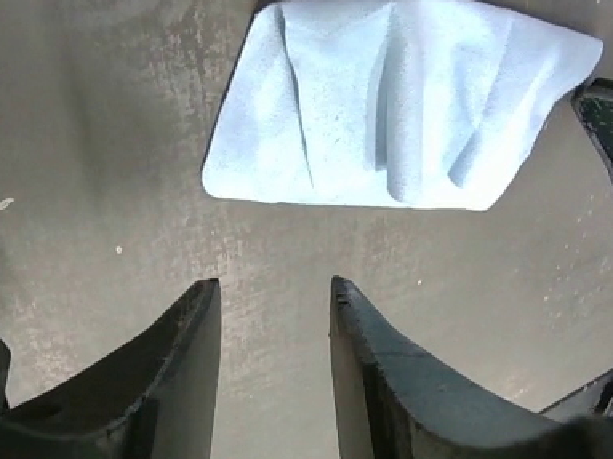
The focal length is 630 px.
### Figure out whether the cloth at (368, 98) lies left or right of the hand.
right

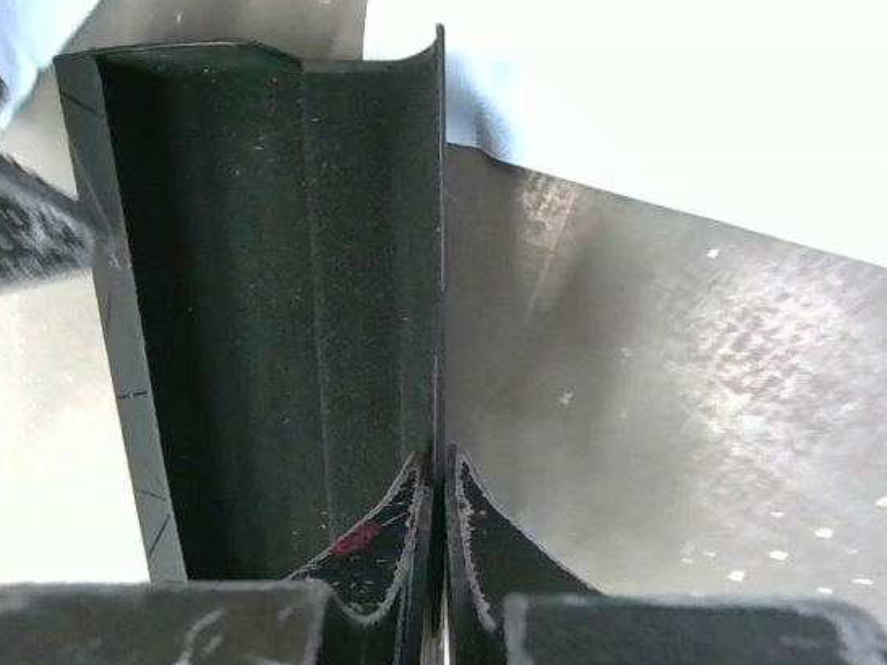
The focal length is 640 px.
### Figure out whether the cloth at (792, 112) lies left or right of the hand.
right

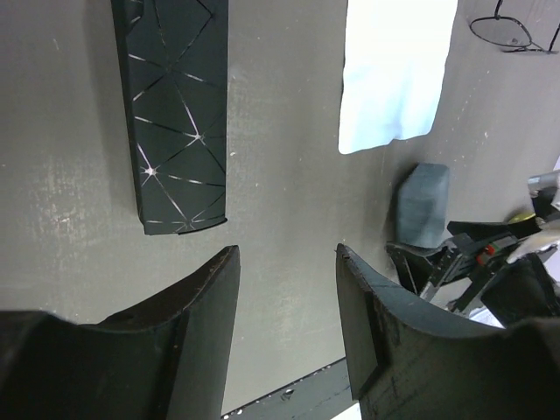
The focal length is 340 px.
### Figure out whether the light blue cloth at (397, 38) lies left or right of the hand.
right

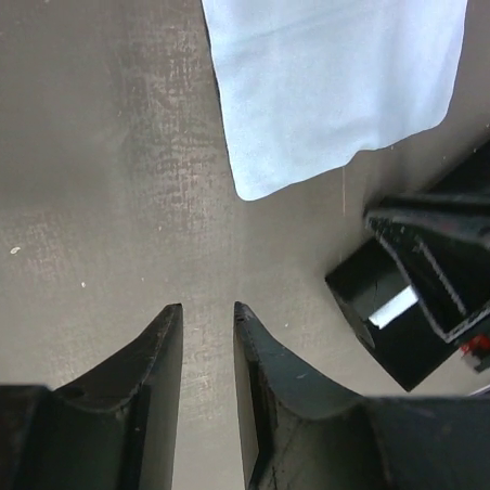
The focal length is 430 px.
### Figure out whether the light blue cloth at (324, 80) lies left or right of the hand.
right

